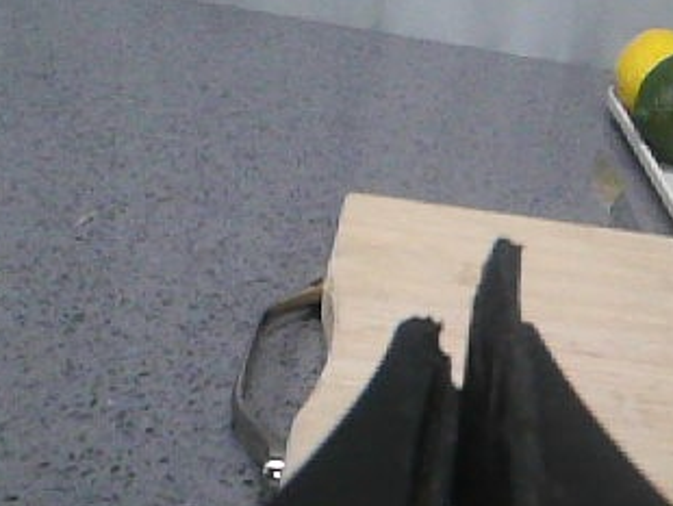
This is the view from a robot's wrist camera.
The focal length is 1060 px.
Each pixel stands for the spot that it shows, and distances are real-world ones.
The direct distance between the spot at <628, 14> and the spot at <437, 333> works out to 67.9 cm.
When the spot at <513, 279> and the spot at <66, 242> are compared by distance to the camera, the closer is the spot at <513, 279>.
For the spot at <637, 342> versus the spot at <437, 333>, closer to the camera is the spot at <437, 333>.
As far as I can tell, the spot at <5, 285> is 35.7 cm from the camera.
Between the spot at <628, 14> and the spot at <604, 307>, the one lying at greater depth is the spot at <628, 14>.
